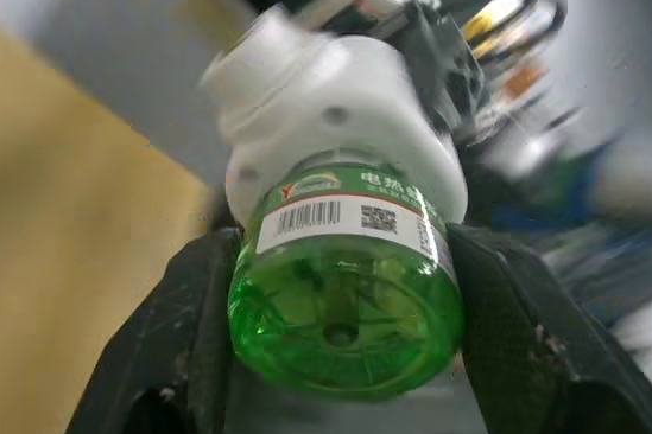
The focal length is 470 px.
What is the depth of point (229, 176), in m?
0.11
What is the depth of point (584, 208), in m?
0.27
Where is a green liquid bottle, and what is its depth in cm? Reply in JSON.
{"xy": [342, 302], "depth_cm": 7.5}
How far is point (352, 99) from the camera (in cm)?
9.6
